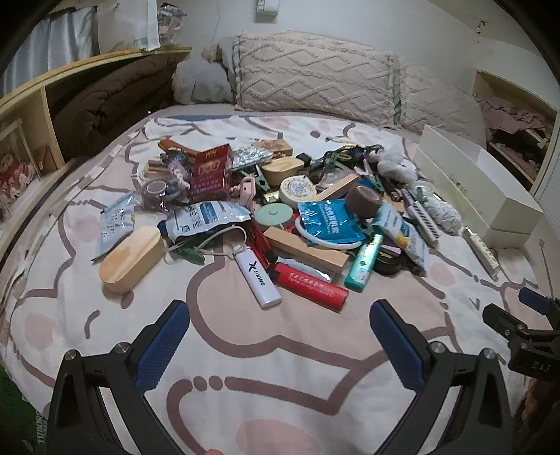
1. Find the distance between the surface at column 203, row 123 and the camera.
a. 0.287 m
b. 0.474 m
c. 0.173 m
b.
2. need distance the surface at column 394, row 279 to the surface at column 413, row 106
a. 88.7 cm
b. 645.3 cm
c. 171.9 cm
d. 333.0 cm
a.
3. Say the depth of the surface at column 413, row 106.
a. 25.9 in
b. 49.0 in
a.
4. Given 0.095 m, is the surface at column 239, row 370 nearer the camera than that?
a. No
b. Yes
a.
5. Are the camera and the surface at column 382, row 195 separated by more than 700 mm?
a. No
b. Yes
a.
